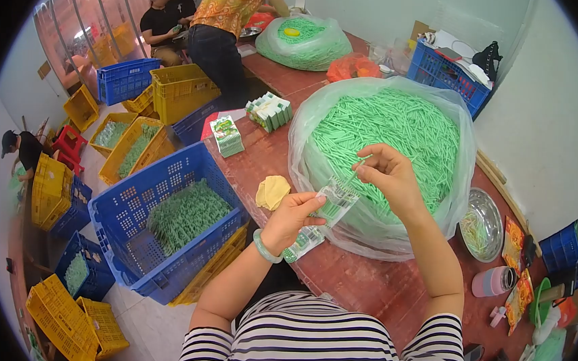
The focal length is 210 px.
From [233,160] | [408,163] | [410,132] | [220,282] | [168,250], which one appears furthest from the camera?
[168,250]

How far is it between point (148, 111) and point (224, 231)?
1444mm

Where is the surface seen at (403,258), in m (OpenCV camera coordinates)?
(0.279, 0.189, 0.425)

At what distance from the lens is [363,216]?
1.368 feet

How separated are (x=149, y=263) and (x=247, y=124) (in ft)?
2.315

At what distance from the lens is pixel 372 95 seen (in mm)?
576

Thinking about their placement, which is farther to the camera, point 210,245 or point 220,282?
point 210,245

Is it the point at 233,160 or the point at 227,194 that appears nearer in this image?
the point at 233,160

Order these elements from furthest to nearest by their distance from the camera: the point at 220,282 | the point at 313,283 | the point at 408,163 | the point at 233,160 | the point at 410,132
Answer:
the point at 233,160
the point at 410,132
the point at 313,283
the point at 220,282
the point at 408,163

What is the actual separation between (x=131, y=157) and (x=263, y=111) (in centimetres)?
136.9

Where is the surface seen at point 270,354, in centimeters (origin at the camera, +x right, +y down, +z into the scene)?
(-2.7, 22.5, 19.7)

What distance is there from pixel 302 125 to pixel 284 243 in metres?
0.306

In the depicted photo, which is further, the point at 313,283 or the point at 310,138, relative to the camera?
the point at 310,138

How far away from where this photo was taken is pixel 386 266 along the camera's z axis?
447 millimetres

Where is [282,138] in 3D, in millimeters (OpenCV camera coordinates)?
(-20, -133, 653)

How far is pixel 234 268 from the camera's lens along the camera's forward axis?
1.072 ft

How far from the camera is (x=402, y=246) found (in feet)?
1.458

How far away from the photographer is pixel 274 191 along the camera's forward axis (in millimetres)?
548

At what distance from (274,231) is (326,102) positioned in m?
0.374

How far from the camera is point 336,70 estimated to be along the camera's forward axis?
79.0cm

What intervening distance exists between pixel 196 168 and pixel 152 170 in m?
0.243

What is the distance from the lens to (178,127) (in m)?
1.274

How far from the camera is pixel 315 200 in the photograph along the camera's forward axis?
35.8cm
